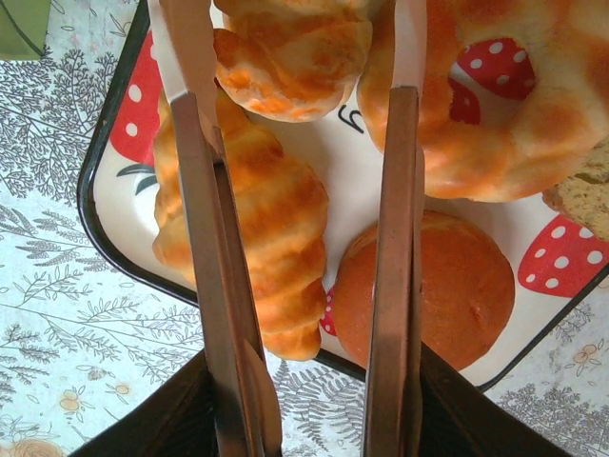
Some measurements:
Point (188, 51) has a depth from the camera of 0.100 meters.
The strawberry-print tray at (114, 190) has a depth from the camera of 0.186 meters.
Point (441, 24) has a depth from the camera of 0.141 meters.
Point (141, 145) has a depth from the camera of 0.179 meters.
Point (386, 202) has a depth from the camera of 0.085 meters.
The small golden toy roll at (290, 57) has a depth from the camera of 0.131 meters.
